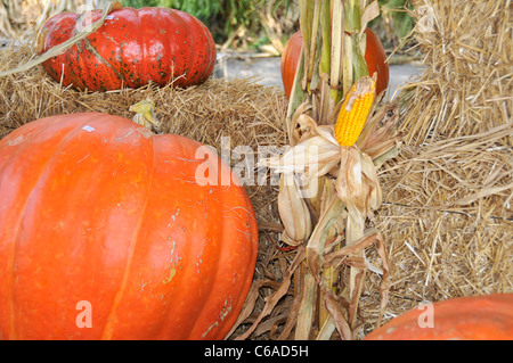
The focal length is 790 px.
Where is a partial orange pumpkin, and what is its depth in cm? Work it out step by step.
Pixel: (369, 57)
Edges: (282, 60), (385, 60)
Size in pixels = 385 − 282 = 103 px
Physical size ≈ 25.3 cm
Depth = focal length × physical size / size in pixels = 790 × 25.3 / 103 = 194.0 cm
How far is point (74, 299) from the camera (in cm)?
134.9
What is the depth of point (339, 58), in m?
1.459
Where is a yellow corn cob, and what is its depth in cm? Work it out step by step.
Pixel: (355, 112)
Edges: (341, 145), (368, 77)
Size in pixels = √((368 − 341)² + (145 − 77)²) = 73 px
Physical size ≈ 12.8 cm
Depth = focal length × physical size / size in pixels = 790 × 12.8 / 73 = 138.5 cm
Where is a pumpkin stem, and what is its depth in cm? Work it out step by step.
Pixel: (145, 114)
Edges: (137, 102), (157, 132)
Size in pixels = √((157 − 137)² + (132 − 102)²) = 36 px
Physical size ≈ 7.2 cm
Depth = focal length × physical size / size in pixels = 790 × 7.2 / 36 = 158.0 cm
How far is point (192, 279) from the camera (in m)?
1.408
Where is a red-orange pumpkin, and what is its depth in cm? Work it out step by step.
Pixel: (129, 49)
Edges: (40, 51), (213, 49)
Size in pixels = √((213 − 40)² + (51 − 49)²) = 173 px
Physical size ≈ 41.2 cm
Depth = focal length × physical size / size in pixels = 790 × 41.2 / 173 = 188.1 cm
